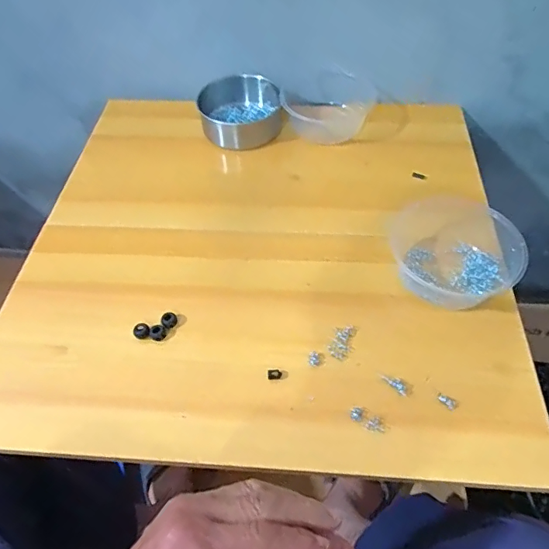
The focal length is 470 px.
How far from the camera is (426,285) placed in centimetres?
52.4

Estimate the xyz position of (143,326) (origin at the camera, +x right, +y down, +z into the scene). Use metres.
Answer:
(-0.141, 0.056, 0.503)

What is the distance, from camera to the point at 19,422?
457 mm

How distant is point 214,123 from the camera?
697 millimetres

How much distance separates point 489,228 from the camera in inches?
22.18

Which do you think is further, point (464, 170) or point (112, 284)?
point (464, 170)

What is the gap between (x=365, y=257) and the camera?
54.5 centimetres

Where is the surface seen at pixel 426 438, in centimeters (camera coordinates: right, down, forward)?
(14.1, 15.2, 43.3)

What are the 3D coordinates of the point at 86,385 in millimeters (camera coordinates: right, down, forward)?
(-195, 115, 484)

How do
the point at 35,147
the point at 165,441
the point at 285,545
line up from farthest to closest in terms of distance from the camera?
the point at 35,147 > the point at 165,441 > the point at 285,545

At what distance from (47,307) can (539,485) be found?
1.698ft

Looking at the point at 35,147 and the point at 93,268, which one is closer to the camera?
the point at 93,268

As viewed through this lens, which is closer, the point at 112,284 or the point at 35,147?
the point at 112,284

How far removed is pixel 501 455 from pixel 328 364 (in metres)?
0.175

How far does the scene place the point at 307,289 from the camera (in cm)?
53.8

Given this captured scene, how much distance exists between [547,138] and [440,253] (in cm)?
35.4

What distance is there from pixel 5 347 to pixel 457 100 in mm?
707

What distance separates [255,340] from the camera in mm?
502

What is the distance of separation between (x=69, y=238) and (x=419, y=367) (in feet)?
1.435

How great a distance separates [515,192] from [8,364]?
830 millimetres

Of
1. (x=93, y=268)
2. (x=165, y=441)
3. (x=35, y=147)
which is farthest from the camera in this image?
(x=35, y=147)

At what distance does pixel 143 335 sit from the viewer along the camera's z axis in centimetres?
50.1

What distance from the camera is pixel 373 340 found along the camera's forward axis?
0.496 meters
